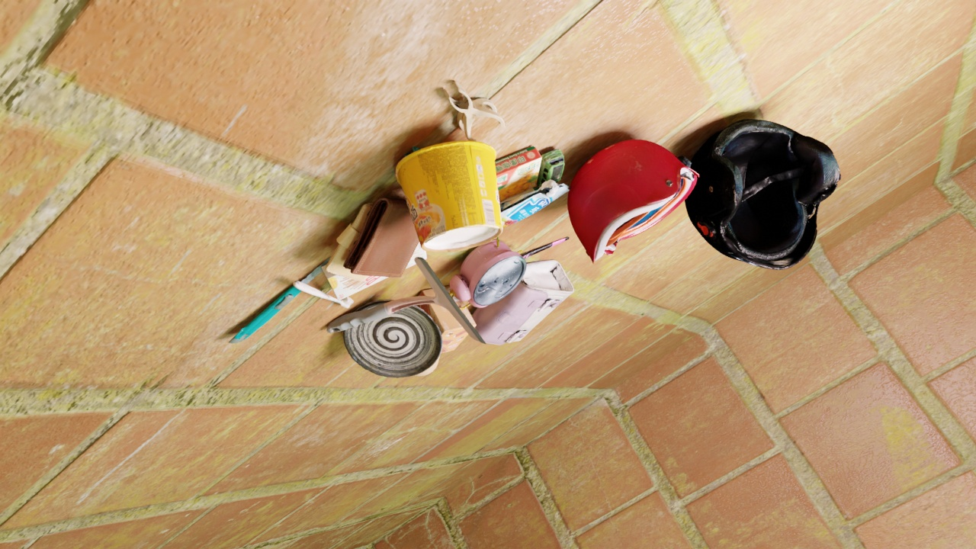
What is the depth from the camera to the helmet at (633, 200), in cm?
114.8
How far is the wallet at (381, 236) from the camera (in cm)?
98.1
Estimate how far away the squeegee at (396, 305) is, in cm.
118.3
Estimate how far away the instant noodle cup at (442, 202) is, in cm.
91.1
